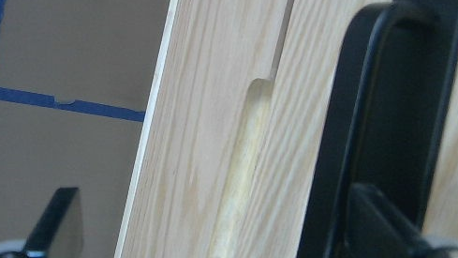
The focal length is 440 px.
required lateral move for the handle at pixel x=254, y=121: Right
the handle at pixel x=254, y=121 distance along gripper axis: 0.10 m
